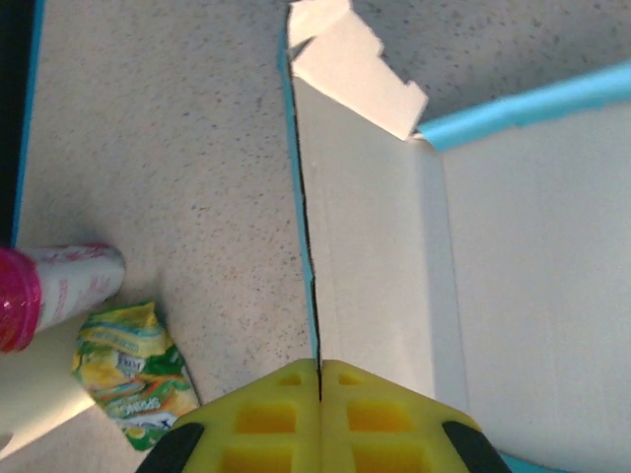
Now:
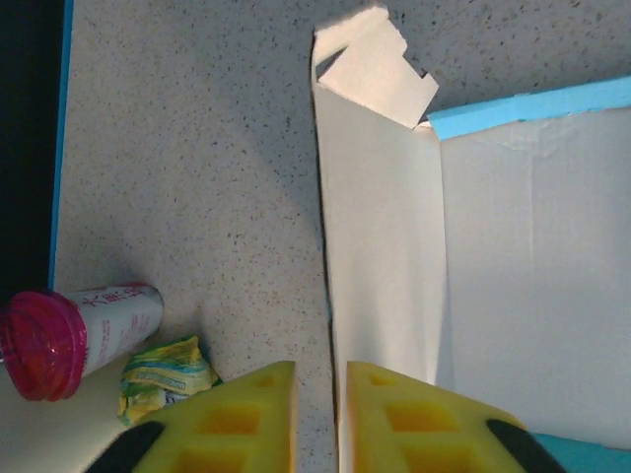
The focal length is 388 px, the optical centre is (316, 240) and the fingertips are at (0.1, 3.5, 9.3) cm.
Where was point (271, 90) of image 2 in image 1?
[245, 67]
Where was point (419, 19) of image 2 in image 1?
[393, 16]
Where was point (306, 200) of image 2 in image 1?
[269, 182]
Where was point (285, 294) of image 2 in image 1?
[242, 270]
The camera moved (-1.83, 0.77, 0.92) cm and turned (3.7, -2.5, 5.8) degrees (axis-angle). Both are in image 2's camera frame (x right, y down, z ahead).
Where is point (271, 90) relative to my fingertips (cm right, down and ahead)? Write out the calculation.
Same point in image 1: (245, 67)
Lens distortion: small
Corrected for the turn = (245, 67) rotated by (-3.7, 2.5, -5.8) degrees = (249, 104)
Parallax in x = 249 − 271 = -22 px
Pixels from centre = 249 − 316 = -67 px
Depth = (focal length × move right − pixels from centre × move ahead) / parallax = (388 × (-1.83) − (-67) × 0.92) / (-22) = (-710.04 − (-61.64)) / (-22) = -648.4 / (-22) = 29.5 cm
Right of the camera = (x − centre x) × depth / focal length = (271 − 316) × 29.5 / 388 = -3.4 cm
Down from the camera = (y − centre y) × depth / focal length = (90 − 240) × 29.5 / 388 = -11.4 cm
Offset = (right, down, depth) − fingertips = (-3.4, -11.4, 29.5) − (0.1, 3.5, 9.3) = (-3.5, -14.9, 20.2) cm
Is that point where the fingertips would close? no
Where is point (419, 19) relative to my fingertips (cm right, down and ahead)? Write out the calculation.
Same point in image 1: (393, 16)
Lens distortion: small
Corrected for the turn = (393, 16) rotated by (-3.7, 2.5, -5.8) degrees = (386, 39)
Parallax in x = 386 − 419 = -33 px
Pixels from centre = 386 − 316 = 70 px
Depth = (focal length × move right − pixels from centre × move ahead) / parallax = (388 × (-1.83) − 70 × 0.92) / (-33) = (-710.04 − 64.4) / (-33) = -774.44 / (-33) = 23.5 cm
Right of the camera ≈ 6.3 cm
Down from the camera ≈ -13.6 cm
Offset = (right, down, depth) − fingertips = (6.3, -13.6, 23.5) − (0.1, 3.5, 9.3) = (6.2, -17.1, 14.2) cm
Is that point where the fingertips would close? no
